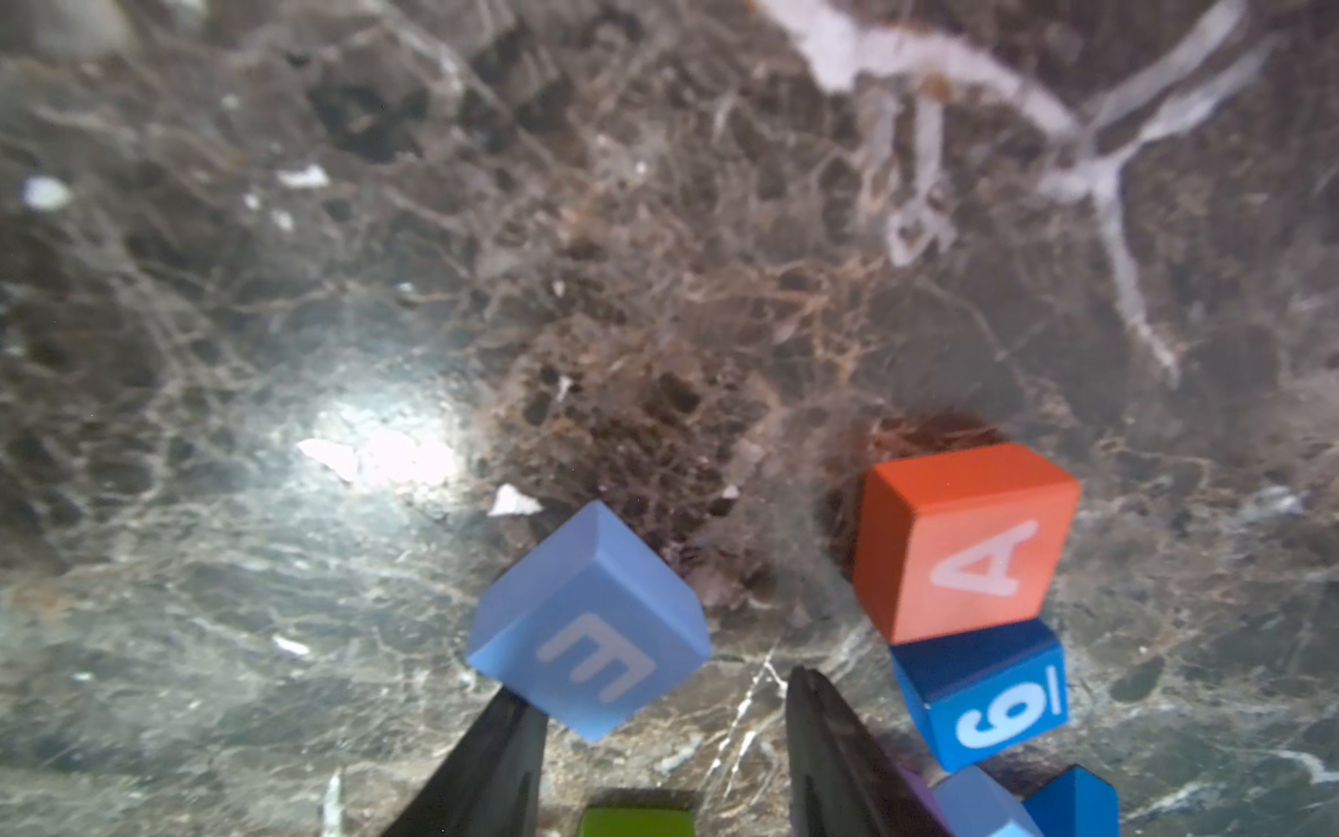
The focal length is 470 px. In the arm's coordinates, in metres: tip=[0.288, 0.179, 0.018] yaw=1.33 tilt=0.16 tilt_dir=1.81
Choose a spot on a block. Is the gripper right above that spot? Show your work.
Block: pixel (588, 632)
Where the gripper would land: (661, 664)
Gap right in the picture ≈ -0.014 m
Gap up in the picture ≈ 0.027 m
Picture right, in the arm's axes = (cos(yaw), sin(yaw)) = (cos(1.33), sin(1.33)) = (0.238, 0.971)
Picture up, in the arm's axes = (-sin(yaw), cos(yaw)) = (-0.971, 0.238)
Move = gap right × picture right + gap up × picture up = -0.014 × (0.238, 0.971) + 0.027 × (-0.971, 0.238) = (-0.030, -0.007) m
Target = tip + move = (0.288, 0.179) + (-0.030, -0.007) = (0.258, 0.172) m
Distance to move = √((-0.030)² + (-0.007)²) = 0.031 m
Lined up (within 0.02 m)? 0.031 ≥ 0.02, so no
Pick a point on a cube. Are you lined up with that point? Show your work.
Cube: pixel (983, 681)
Where the gripper would land: (661, 664)
Gap right in the picture ≈ 0.064 m
Gap up in the picture ≈ 0.003 m
Picture right, in the arm's axes = (cos(yaw), sin(yaw)) = (cos(1.33), sin(1.33)) = (0.238, 0.971)
Picture up, in the arm's axes = (-sin(yaw), cos(yaw)) = (-0.971, 0.238)
Move = gap right × picture right + gap up × picture up = 0.064 × (0.238, 0.971) + 0.003 × (-0.971, 0.238) = (0.012, 0.063) m
Target = tip + move = (0.288, 0.179) + (0.012, 0.063) = (0.300, 0.242) m
Distance to move = √(0.012² + 0.063²) = 0.064 m
Lined up (within 0.02 m)? 0.064 ≥ 0.02, so no
